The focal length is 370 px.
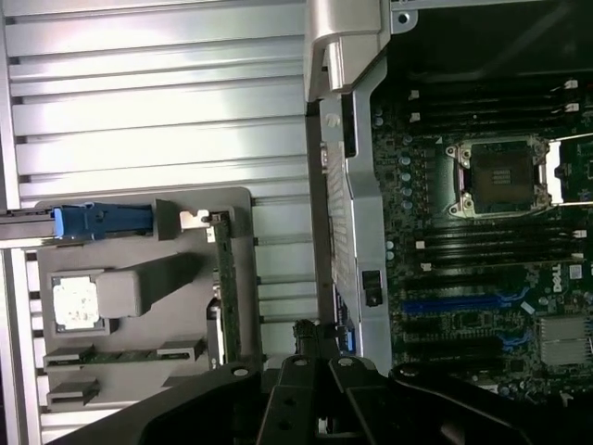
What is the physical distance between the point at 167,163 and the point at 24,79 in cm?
17.0

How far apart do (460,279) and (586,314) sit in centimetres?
12.8

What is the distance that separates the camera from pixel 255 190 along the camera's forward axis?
1.198 feet

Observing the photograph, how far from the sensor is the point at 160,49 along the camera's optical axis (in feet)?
1.189

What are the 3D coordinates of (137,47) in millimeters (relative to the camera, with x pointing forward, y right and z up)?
(363, -158, 180)

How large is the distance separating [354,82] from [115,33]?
11.41 inches

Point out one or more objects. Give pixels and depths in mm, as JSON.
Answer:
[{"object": "gpu", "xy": [222, 288], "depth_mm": 288}]

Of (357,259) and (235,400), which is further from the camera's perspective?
(357,259)

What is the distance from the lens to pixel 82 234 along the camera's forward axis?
8.51 inches

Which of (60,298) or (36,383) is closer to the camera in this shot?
(60,298)

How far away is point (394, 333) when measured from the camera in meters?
0.349

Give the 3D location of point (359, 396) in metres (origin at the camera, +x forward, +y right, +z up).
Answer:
(0.088, 0.015, -0.041)

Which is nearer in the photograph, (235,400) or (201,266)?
(235,400)

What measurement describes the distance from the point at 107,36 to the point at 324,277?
324 mm

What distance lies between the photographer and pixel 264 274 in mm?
368

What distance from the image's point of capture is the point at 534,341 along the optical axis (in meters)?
0.347

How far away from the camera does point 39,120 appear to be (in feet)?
1.205

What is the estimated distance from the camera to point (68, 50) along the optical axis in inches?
14.33
